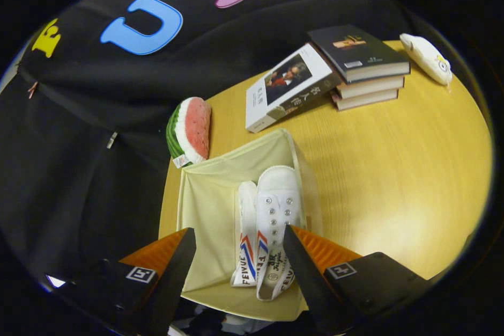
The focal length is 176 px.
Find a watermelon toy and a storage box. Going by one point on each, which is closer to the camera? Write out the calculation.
Watermelon toy: at (189, 129), depth ≈ 52.7 cm
Storage box: at (209, 203), depth ≈ 34.3 cm
Depths: 34.3 < 52.7
Answer: storage box
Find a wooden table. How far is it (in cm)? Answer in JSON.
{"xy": [391, 177], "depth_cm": 23.8}
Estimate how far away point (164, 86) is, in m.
0.712
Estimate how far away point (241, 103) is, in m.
0.585
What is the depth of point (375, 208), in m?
0.240
